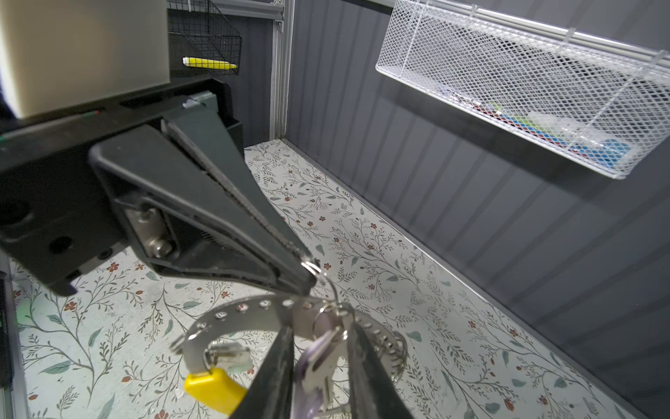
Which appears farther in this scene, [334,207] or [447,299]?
[334,207]

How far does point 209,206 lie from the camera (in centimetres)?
8.1

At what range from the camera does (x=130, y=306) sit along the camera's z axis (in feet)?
1.36

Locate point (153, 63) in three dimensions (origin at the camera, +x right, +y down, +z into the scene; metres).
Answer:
(-0.071, -0.055, 0.098)

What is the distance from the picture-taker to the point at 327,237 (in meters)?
0.60

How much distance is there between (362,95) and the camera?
64.1cm

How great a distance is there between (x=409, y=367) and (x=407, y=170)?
0.42m

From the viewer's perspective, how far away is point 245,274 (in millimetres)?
98

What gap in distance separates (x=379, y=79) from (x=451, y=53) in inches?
8.87

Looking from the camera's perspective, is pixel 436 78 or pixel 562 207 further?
pixel 562 207

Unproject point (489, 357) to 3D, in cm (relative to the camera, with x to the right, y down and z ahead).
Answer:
(32.8, 28.1, 46.0)

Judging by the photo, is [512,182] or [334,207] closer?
[512,182]

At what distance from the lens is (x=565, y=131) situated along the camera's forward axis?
1.070ft

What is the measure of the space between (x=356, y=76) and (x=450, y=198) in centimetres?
38.6

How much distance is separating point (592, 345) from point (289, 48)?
1.03 m

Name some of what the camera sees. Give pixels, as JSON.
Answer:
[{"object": "keyring", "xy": [254, 308]}, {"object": "small split ring", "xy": [316, 267]}]

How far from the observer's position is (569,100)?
1.078ft

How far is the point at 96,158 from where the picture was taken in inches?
2.87
